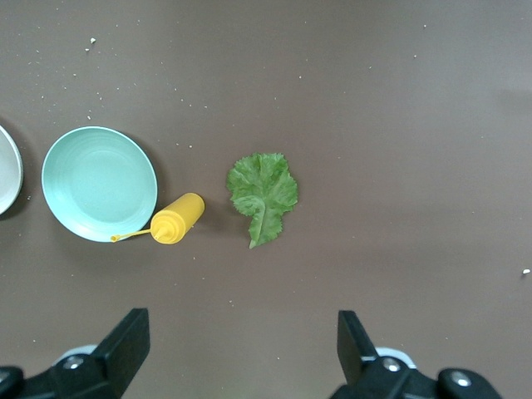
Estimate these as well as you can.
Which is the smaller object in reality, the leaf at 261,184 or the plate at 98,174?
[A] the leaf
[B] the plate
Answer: A
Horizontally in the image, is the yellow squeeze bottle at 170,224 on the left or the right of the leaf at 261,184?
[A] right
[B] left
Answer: B
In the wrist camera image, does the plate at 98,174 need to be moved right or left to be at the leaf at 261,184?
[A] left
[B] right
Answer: B
